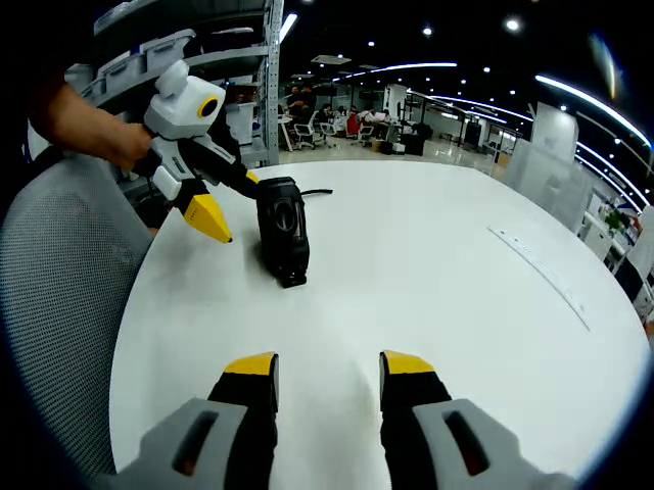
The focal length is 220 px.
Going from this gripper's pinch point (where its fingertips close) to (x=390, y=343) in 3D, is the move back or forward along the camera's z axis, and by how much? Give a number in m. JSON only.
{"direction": "forward", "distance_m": 0.036}

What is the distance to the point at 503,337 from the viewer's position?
0.155 meters

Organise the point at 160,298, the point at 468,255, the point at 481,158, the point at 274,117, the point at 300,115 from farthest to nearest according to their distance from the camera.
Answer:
the point at 481,158 > the point at 300,115 > the point at 274,117 > the point at 468,255 > the point at 160,298

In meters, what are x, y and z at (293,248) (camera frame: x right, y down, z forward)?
(-0.037, -0.004, 0.204)

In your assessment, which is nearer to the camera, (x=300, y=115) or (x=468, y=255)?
(x=468, y=255)

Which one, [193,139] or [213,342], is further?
[193,139]

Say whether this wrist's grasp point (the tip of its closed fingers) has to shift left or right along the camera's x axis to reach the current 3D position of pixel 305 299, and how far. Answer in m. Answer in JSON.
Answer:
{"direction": "left", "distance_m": 0.029}

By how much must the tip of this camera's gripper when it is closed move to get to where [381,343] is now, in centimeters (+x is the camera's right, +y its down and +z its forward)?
(3.6, 1.2, 3.6)

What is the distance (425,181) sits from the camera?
0.520 m

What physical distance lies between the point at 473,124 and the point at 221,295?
23.874 feet

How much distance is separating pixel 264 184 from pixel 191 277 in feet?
0.437

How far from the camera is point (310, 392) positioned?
0.418 feet

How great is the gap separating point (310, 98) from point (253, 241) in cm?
514.4

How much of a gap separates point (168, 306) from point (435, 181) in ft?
2.114

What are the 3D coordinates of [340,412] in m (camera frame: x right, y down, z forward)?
(0.006, 0.108, 0.116)

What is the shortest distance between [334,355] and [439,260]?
180 mm

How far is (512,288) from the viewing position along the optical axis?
21.0cm

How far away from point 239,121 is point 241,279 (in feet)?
3.842

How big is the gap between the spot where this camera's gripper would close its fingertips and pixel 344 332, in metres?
0.045

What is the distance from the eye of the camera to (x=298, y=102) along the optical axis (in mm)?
3662

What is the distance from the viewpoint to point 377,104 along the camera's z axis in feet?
16.652

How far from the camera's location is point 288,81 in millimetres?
4598

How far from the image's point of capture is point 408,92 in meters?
4.645

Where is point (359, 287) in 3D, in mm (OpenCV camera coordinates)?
(27, 35, 212)

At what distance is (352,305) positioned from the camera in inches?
7.60

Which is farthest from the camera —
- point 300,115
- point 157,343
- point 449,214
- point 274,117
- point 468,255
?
point 300,115
